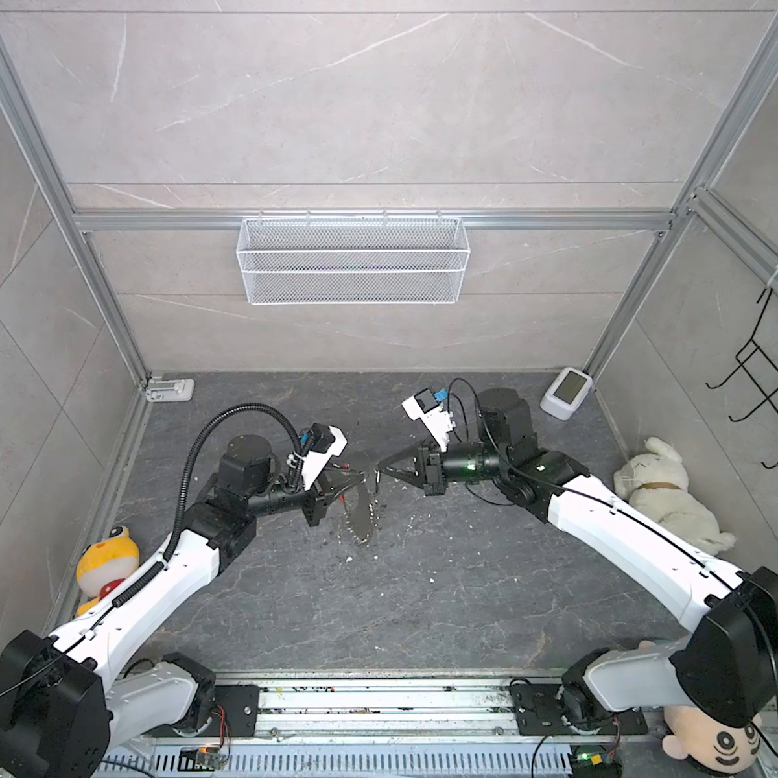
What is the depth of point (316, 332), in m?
1.180
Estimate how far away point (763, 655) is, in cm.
44.1
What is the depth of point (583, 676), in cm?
64.6
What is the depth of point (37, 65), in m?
0.757
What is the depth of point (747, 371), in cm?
78.7
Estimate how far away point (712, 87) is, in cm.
78.9
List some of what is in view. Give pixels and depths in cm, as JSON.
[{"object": "white digital timer device", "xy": [561, 399], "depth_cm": 112.5}, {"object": "white wire mesh basket", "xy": [301, 266], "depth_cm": 90.4}, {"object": "yellow plush duck toy", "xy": [104, 563], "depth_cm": 83.1}]
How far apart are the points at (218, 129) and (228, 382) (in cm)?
57.3
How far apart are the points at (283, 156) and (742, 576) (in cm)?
89.1
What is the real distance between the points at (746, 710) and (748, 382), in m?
0.574
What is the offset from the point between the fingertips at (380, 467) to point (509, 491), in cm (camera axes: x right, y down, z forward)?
15.6, 1.6, -12.5
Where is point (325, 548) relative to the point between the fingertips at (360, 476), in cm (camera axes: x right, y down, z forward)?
-6.3, 16.7, 19.1
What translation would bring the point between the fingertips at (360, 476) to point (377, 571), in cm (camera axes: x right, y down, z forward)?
3.7, 20.3, 16.1
